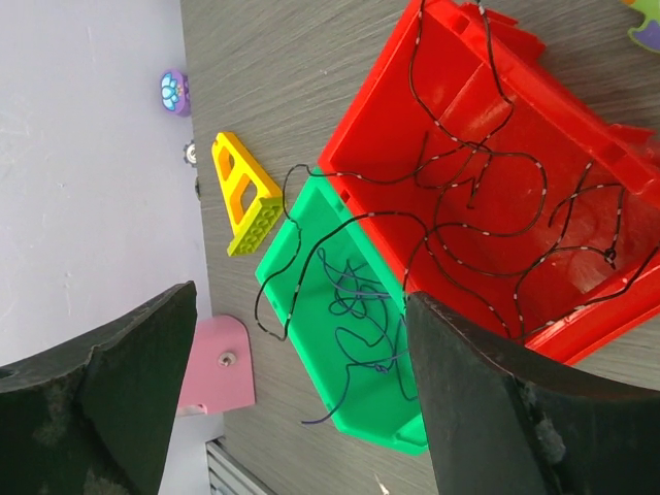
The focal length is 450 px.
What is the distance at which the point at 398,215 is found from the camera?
10.86 inches

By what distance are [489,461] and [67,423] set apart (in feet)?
0.247

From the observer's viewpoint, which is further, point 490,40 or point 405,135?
point 405,135

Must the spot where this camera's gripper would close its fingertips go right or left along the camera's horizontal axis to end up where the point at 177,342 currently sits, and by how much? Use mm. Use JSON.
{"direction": "left", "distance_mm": 34}

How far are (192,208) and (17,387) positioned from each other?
2.124 feet

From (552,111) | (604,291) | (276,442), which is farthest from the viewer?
(276,442)

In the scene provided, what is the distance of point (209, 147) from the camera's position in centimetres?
57.0

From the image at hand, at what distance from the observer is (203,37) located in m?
0.548

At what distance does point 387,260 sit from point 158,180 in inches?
19.50

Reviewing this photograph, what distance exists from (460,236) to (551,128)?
0.265 ft

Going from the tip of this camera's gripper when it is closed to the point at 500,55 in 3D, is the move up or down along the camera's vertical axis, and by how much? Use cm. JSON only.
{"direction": "up", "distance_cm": 10.0}

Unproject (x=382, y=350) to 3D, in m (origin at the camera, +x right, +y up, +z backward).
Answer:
(0.041, -0.082, -0.357)

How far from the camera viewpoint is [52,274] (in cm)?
56.0

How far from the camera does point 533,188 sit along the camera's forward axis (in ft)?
0.871

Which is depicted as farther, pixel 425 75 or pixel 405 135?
pixel 405 135

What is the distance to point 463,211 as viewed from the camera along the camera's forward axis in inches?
11.78

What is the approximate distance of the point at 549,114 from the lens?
7.18 inches

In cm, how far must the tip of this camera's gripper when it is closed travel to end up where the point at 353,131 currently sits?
15.0

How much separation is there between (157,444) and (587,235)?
235mm

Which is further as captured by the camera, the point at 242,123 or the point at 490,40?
the point at 242,123

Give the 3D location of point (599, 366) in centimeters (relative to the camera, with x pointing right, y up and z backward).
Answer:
(15.0, -6.7, -25.4)

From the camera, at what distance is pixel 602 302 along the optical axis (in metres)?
0.207

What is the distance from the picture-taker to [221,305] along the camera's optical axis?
0.605 meters

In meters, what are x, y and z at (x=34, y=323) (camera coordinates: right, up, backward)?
(-0.379, -0.097, -0.549)

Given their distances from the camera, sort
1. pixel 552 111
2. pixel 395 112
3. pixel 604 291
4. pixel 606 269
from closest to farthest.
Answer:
pixel 552 111 < pixel 604 291 < pixel 606 269 < pixel 395 112

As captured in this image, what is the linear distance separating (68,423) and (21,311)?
0.585 meters

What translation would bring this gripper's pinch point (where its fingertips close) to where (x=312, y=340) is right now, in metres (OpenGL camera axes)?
(-0.003, -0.053, -0.189)
